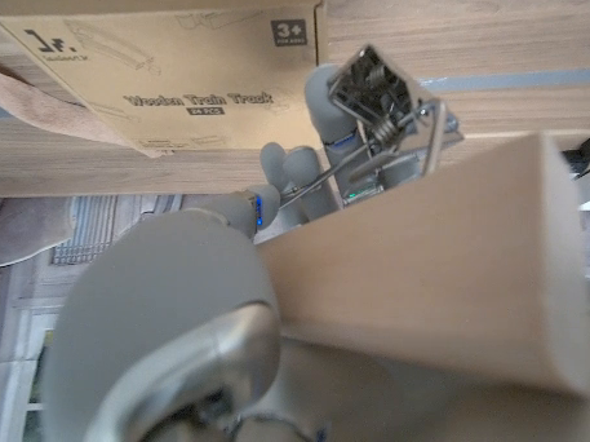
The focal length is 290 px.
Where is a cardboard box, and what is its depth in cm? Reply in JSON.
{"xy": [185, 53], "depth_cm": 19.6}
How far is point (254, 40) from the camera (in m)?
0.187
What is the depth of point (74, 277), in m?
0.604
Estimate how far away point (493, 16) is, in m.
0.241
